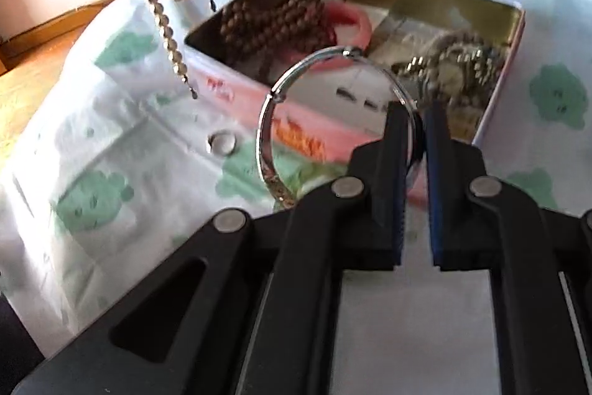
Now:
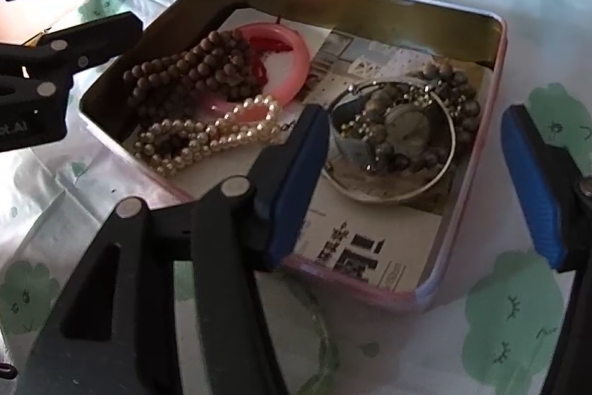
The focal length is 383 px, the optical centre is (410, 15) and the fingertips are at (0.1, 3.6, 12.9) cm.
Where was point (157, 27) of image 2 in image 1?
out of view
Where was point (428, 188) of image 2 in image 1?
[460, 120]
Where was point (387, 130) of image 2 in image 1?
[434, 74]
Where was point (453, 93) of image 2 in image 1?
[482, 57]
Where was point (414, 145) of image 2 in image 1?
[452, 89]
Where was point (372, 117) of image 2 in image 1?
[422, 63]
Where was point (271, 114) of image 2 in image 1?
[344, 62]
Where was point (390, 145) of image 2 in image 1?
[436, 84]
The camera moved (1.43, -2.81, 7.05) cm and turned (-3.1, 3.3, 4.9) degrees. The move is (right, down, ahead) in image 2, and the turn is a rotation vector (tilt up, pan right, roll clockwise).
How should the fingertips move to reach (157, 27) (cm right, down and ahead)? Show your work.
Match in image 1: out of view, so can't triangulate
Depth by eye ≈ 19.6 cm
Right of the camera ≈ -15.4 cm
Down from the camera ≈ 0.7 cm
From the fingertips = (right, down, depth) - fingertips = (-15.4, 0.7, 19.6) - (0.1, 3.6, 12.9) = (-15.5, -2.9, 6.7) cm
Between the fingers? no
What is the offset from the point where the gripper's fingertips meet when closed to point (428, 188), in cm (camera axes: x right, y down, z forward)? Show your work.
Match in image 1: (460, 120)
Lens distortion: too large to triangulate
Depth by eye ≈ 15.4 cm
Right of the camera ≈ 0.8 cm
Down from the camera ≈ 7.5 cm
From the fingertips = (right, down, depth) - fingertips = (0.8, 7.5, 15.4) - (0.1, 3.6, 12.9) = (0.7, 3.9, 2.5) cm
Between the fingers? no
